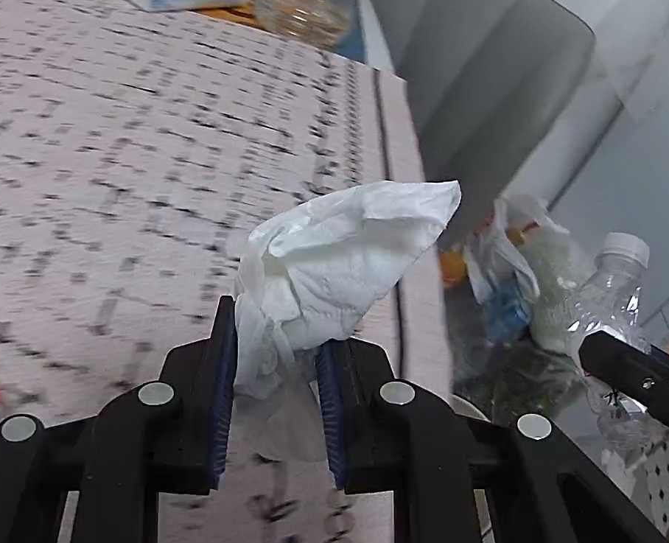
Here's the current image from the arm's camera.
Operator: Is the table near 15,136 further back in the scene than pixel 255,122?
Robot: No
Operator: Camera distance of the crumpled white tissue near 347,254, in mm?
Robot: 104
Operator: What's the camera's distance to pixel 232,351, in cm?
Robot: 9.5
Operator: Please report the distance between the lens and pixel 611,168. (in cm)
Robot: 98.3
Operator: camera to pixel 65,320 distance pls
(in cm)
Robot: 17.7
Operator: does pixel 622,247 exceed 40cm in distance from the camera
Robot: No
